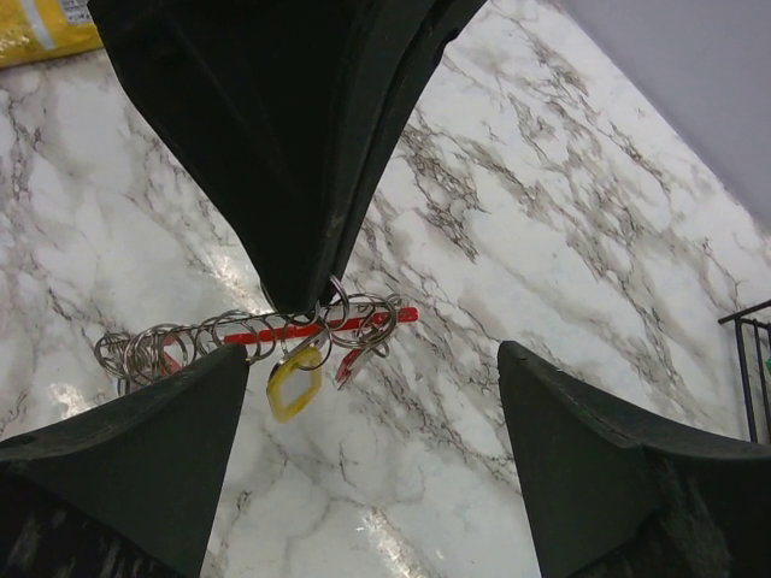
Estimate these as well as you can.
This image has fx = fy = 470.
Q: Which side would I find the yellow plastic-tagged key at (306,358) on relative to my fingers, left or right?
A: Looks like left.
